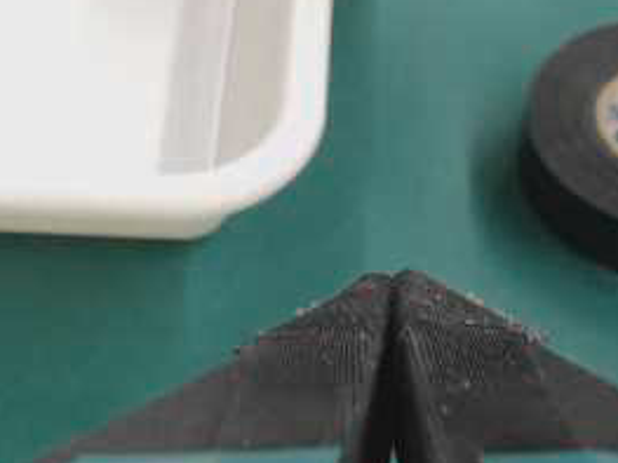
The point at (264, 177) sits 0.289 meters from the camera.
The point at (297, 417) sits 0.106 meters from the camera.
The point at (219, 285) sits 0.306 meters from the camera.
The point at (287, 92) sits 0.299 meters from the camera.
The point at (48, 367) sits 0.291 meters from the camera.
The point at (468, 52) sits 0.354 meters from the camera.
